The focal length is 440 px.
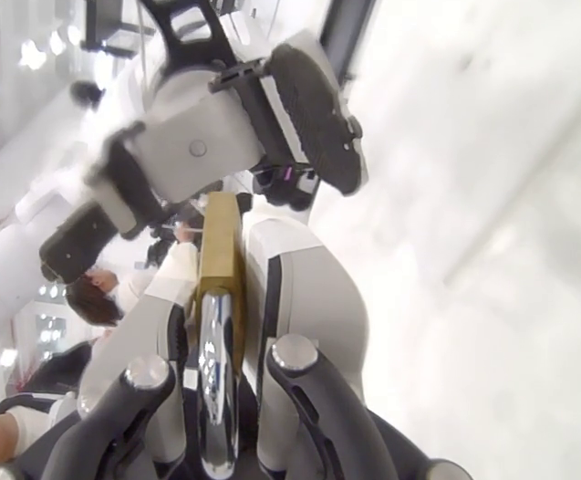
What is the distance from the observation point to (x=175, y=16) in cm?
23.7

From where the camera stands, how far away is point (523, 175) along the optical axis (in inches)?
9.81

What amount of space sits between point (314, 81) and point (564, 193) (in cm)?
14.4

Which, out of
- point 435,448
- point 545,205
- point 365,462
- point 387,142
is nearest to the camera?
point 365,462

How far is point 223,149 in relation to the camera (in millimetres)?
206

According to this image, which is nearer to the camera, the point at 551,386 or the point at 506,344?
the point at 551,386

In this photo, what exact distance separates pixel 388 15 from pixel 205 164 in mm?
362

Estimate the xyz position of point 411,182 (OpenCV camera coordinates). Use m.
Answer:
(0.096, -0.046, 0.364)

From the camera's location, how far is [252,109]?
0.197m

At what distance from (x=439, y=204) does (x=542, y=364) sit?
136 mm

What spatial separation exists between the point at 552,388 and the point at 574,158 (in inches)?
4.25

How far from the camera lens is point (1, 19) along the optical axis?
4196 mm

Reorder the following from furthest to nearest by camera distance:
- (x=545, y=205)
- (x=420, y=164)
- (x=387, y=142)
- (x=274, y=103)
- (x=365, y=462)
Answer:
(x=387, y=142) → (x=420, y=164) → (x=545, y=205) → (x=274, y=103) → (x=365, y=462)

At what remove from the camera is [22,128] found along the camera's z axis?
16.237ft

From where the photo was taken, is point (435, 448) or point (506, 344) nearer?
point (506, 344)

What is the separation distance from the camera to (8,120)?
4686 mm

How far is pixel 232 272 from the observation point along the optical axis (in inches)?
4.12

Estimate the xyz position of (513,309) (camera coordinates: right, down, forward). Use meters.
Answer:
(0.116, 0.036, 0.240)

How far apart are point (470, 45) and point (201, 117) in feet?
0.708

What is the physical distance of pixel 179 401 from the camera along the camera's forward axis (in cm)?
8.3

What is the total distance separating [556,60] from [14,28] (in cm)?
563.3

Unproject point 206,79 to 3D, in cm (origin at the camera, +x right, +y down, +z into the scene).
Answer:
(-4.2, -8.1, 21.9)

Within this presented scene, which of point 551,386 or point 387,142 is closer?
point 551,386
